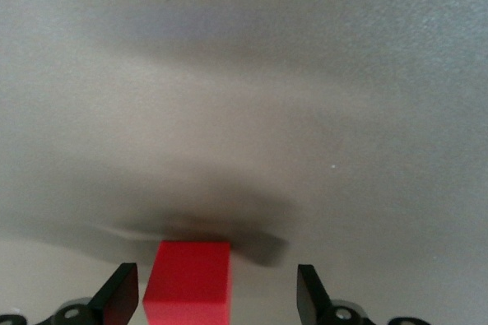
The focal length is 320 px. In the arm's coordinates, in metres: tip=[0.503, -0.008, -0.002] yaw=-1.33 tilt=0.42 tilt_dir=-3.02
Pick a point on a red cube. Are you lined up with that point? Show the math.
Red cube: at (188, 294)
Going straight down, the gripper lands at: (217, 288)
Gap right in the image ≈ -0.009 m
Gap up in the image ≈ 0.025 m
Image right, in the arm's axes = (cos(yaw), sin(yaw)) = (cos(-1.33), sin(-1.33)) = (0.238, -0.971)
Image up, in the arm's axes = (-sin(yaw), cos(yaw)) = (0.971, 0.238)
Move = gap right × image right + gap up × image up = -0.009 × (0.238, -0.971) + 0.025 × (0.971, 0.238) = (0.022, 0.015) m
New position = tip + move = (0.503, -0.008) + (0.022, 0.015) = (0.525, 0.007) m
Length of the move = √(0.022² + 0.015²) = 0.027 m
Lined up (within 0.02 m)? 0.027 ≥ 0.02, so no
